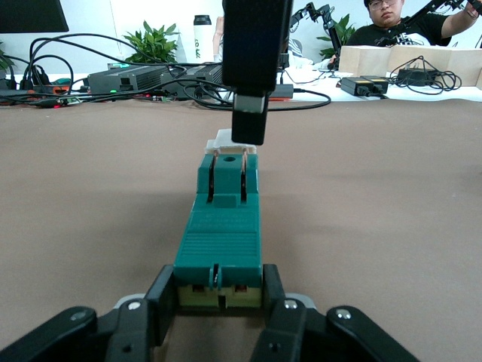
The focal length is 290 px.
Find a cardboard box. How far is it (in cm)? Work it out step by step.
Pixel: (362, 59)
Endpoints: (340, 60), (388, 61)
Size in pixels = √((388 − 340)² + (61 − 60)²) = 48 px
True size ≈ 15.9 cm
Distance = focal length × true size ÷ size in pixels = 290 × 15.9 ÷ 48 = 96.1 cm
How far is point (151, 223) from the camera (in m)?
0.224
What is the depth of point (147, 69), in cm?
74.8
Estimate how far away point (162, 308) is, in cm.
13.0
